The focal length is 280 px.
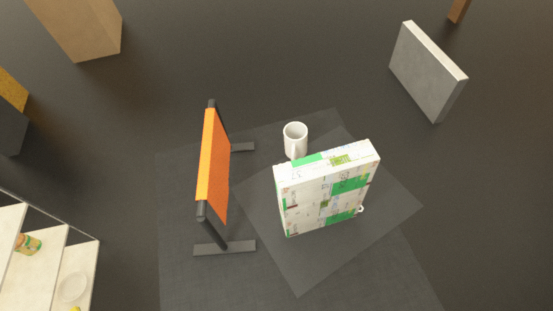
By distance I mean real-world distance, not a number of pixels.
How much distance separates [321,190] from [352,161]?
83 millimetres

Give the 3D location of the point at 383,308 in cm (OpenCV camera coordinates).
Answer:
(23.5, 33.5, 62.5)

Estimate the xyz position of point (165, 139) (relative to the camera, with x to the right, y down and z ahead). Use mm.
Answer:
(-837, -123, 2142)

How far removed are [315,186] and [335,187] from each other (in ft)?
0.178

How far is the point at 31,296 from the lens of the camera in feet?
4.296

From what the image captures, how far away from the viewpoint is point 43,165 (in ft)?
6.845

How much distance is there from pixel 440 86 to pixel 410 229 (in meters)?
0.958

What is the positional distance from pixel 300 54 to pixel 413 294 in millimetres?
2295

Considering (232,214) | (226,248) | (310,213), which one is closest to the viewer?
(310,213)

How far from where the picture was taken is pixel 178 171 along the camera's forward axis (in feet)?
2.827

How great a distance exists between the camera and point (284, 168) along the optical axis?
51.7 cm

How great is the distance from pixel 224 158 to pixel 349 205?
329 mm

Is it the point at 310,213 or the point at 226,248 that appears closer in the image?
the point at 310,213

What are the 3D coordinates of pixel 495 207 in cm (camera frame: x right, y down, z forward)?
(128.6, 30.6, 167.1)

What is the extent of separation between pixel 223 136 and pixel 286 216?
27.9 centimetres

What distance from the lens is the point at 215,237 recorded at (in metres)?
0.624

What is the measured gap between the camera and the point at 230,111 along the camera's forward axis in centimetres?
225.2

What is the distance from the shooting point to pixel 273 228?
2.433ft

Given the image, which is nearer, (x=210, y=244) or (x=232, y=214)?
(x=210, y=244)

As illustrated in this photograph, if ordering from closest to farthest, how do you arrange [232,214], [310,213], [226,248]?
[310,213], [226,248], [232,214]

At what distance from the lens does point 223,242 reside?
2.198 feet

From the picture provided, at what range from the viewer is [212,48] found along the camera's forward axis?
8.939 feet
